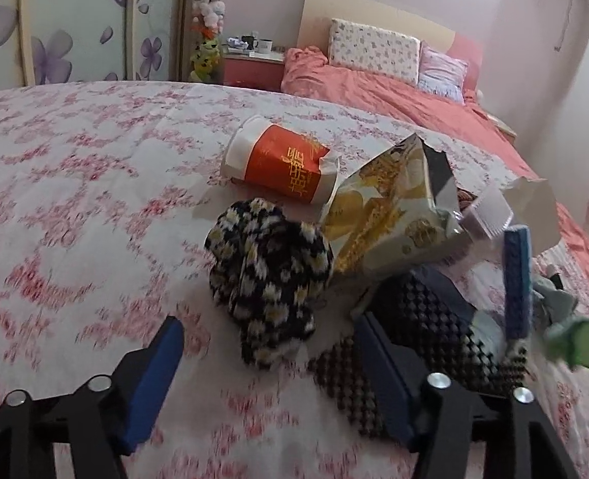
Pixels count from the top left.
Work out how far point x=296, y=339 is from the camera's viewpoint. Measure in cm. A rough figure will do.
Depth: 14 centimetres.
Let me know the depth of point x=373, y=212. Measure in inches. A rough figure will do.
It's 7 inches away.
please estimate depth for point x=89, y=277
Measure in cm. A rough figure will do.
Roughly 16 centimetres.
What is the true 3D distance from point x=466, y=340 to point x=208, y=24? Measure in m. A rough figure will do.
2.35 metres or so.
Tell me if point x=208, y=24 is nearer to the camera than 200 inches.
Yes.
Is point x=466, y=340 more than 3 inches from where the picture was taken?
Yes.
